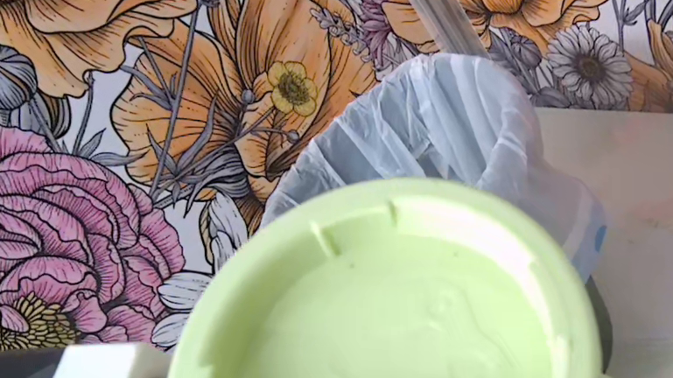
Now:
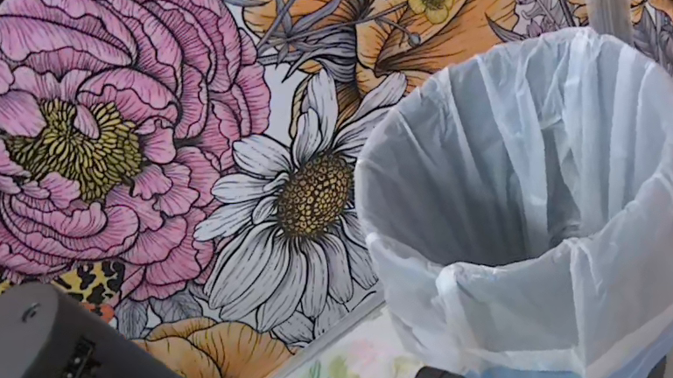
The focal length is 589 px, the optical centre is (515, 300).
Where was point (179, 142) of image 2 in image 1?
[106, 306]
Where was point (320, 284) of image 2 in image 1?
out of view
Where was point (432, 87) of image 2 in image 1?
[306, 160]
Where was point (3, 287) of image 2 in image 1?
out of view
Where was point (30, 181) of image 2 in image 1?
out of view
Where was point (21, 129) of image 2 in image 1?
out of view
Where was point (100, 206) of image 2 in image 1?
out of view
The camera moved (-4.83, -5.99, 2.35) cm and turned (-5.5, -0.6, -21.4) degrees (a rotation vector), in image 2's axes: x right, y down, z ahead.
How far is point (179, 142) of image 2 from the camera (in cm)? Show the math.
Match in image 1: (106, 306)
Lens distortion: small, but non-square pixels can throw off triangulation
Depth by eye ≈ 57.2 cm
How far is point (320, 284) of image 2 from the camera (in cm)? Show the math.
Match in image 1: out of view, so can't triangulate
Depth by eye ≈ 74.4 cm
